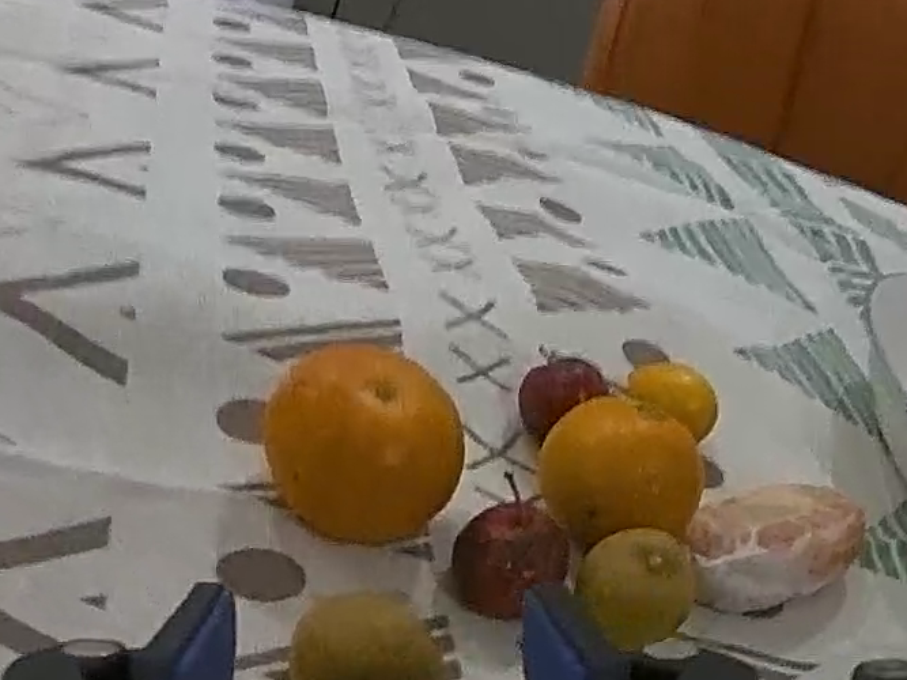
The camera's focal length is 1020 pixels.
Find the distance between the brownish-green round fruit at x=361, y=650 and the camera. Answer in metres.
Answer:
0.170 metres
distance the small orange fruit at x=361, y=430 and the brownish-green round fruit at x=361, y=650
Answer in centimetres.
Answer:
4.7 centimetres
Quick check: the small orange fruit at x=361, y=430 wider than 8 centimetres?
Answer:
no
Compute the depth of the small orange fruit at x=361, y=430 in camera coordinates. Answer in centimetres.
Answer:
20.0 centimetres
